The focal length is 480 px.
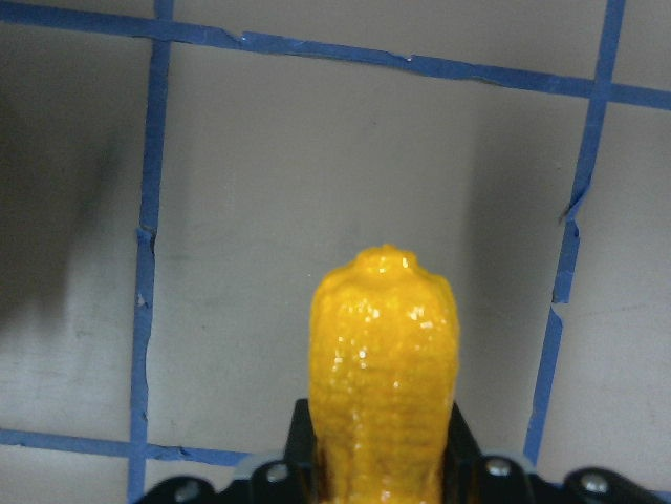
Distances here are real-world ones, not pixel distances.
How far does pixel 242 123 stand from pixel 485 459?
22.8cm

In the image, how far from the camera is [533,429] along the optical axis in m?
0.314

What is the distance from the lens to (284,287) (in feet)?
0.975

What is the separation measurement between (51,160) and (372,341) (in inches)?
9.77

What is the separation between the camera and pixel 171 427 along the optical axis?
0.307m

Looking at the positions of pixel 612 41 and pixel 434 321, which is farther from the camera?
pixel 612 41

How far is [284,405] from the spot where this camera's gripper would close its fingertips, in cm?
16.0

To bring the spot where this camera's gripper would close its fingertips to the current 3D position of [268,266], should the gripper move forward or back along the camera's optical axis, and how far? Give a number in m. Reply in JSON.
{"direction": "forward", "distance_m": 0.136}

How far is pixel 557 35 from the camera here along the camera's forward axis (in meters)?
0.281

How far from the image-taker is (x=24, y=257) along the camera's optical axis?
28.7 cm

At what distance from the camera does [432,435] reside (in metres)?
0.125

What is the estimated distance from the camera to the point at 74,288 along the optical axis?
11.46 inches

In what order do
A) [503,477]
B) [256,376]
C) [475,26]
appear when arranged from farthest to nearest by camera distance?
[256,376]
[475,26]
[503,477]

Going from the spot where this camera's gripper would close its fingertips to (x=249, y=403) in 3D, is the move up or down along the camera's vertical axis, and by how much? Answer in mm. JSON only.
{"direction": "down", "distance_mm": 38}

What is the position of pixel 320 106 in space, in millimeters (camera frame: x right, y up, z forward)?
(-13, 83, 284)

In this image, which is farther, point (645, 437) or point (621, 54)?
point (645, 437)

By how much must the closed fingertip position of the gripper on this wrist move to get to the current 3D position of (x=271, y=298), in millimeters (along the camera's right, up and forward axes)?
(-54, 29, 138)

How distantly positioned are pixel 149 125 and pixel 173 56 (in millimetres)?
42

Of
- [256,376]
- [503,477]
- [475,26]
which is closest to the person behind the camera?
[503,477]

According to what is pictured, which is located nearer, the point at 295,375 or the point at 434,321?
the point at 434,321

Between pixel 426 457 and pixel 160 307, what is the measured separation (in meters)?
0.217

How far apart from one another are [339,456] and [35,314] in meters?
0.248

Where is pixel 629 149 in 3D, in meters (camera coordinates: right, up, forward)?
(0.173, 0.060, 0.291)

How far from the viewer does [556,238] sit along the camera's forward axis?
0.298 m

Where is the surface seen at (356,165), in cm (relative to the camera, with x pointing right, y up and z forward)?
(0.9, 5.0, 28.9)

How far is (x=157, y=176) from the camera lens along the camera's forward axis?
285 mm

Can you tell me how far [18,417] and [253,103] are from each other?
24.4cm
